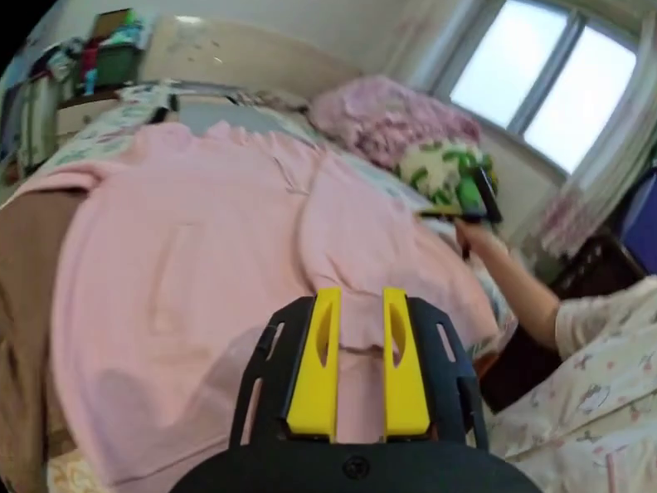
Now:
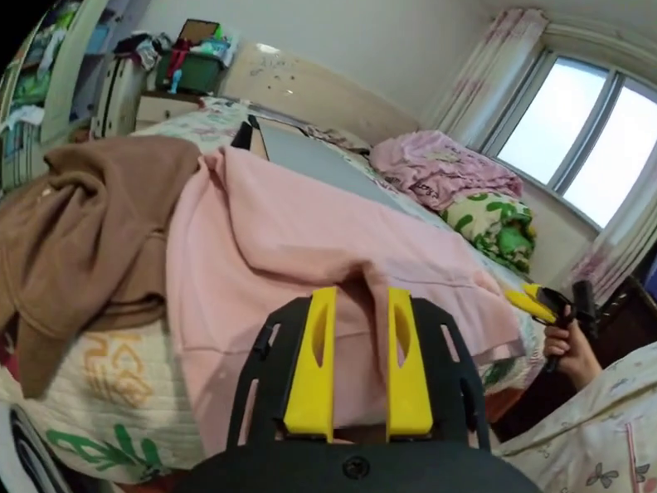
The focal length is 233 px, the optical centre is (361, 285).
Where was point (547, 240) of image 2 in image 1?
[510, 185]
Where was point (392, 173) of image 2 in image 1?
[334, 130]
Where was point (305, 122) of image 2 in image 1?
[233, 88]
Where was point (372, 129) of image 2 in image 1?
[309, 82]
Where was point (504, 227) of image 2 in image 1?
[464, 178]
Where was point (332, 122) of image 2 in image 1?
[263, 82]
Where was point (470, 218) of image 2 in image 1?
[426, 171]
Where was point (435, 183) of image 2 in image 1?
[382, 135]
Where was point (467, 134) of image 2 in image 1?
[414, 77]
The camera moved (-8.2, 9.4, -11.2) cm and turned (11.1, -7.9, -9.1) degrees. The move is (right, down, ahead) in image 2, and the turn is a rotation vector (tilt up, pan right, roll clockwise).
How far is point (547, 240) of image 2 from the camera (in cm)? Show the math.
Same point in image 1: (510, 185)
Lens distortion: too large to triangulate
Depth ≈ 178.9 cm
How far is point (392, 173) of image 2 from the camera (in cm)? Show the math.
Same point in image 1: (334, 130)
Lens distortion: too large to triangulate
Depth ≈ 177.5 cm
